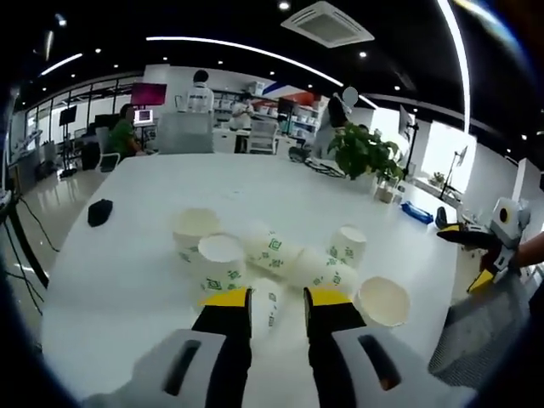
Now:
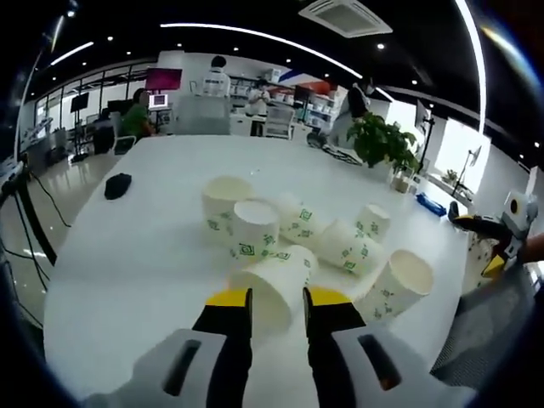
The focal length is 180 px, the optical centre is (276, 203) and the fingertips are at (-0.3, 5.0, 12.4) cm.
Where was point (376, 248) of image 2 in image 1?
[350, 274]
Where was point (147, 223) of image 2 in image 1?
[129, 249]
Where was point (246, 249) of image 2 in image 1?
[213, 284]
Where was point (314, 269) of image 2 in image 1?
[281, 301]
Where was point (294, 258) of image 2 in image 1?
[257, 293]
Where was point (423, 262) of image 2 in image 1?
[399, 287]
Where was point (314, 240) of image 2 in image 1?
[286, 268]
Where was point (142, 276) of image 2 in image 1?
[123, 304]
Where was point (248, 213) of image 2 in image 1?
[212, 250]
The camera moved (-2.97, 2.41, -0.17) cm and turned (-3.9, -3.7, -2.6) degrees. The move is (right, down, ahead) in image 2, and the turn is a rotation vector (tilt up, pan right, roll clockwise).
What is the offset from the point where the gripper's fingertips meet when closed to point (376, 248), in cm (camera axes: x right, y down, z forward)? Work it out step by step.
Same point in image 1: (350, 274)
Lens distortion: too large to triangulate
Depth by eye ≈ 22.2 cm
Right of the camera ≈ 14.1 cm
Down from the camera ≈ 6.4 cm
Offset = (right, down, depth) − fingertips = (14.1, 6.4, 22.2) − (-0.3, 5.0, 12.4) = (14.4, 1.4, 9.8) cm
Between the fingers? no
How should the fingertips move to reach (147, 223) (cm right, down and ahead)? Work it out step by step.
Same point in image 1: (129, 249)
Lens distortion: too large to triangulate
Depth by eye ≈ 25.1 cm
Right of the camera ≈ -22.2 cm
Down from the camera ≈ 3.3 cm
Offset = (right, down, depth) − fingertips = (-22.2, 3.3, 25.1) − (-0.3, 5.0, 12.4) = (-21.9, -1.7, 12.7) cm
Between the fingers? no
